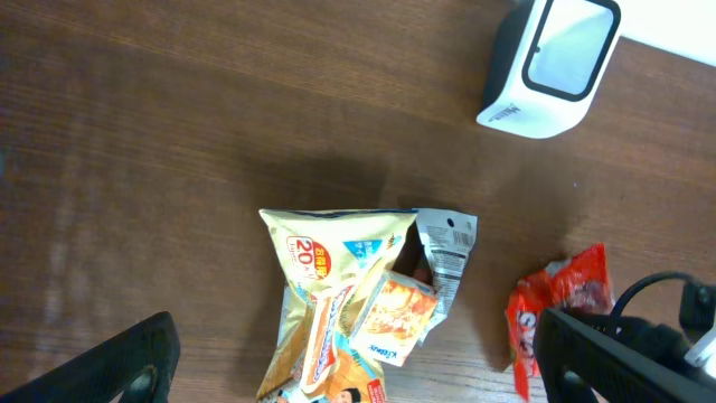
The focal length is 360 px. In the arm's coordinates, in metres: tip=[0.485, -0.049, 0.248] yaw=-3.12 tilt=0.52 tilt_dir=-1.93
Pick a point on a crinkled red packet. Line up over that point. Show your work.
Crinkled red packet: pixel (567, 286)
Spot straight below the gripper: (307, 252)
Error right in the image ≈ 0.258 m
Error up in the image ≈ -0.041 m
Image right, in the arm's axes = (cos(yaw), sin(yaw)) = (cos(-3.12), sin(-3.12)) = (-1.000, -0.022)
Image up, in the arm's axes = (-sin(yaw), cos(yaw)) = (0.022, -1.000)
Move = error right × image right + error up × image up = 0.258 × (-1.000, -0.022) + (-0.041) × (0.022, -1.000) = (-0.259, 0.035) m
New position = tip + move = (0.485, -0.049) + (-0.259, 0.035) = (0.226, -0.014) m
Distance to move = √((-0.259)² + 0.035²) = 0.261 m
Lined up already (within 0.02 m)? 0.261 ≥ 0.02, so no
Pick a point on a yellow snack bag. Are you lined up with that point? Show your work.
Yellow snack bag: pixel (337, 246)
Spot straight below the gripper: (307, 252)
Error right in the image ≈ 0.024 m
Error up in the image ≈ 0.003 m
Image right, in the arm's axes = (cos(yaw), sin(yaw)) = (cos(-3.12), sin(-3.12)) = (-1.000, -0.022)
Image up, in the arm's axes = (-sin(yaw), cos(yaw)) = (0.022, -1.000)
Move = error right × image right + error up × image up = 0.024 × (-1.000, -0.022) + 0.003 × (0.022, -1.000) = (-0.024, -0.004) m
New position = tip + move = (0.485, -0.049) + (-0.024, -0.004) = (0.461, -0.053) m
Distance to move = √((-0.024)² + (-0.004)²) = 0.024 m
Lined up (within 0.02 m)? 0.024 ≥ 0.02, so no
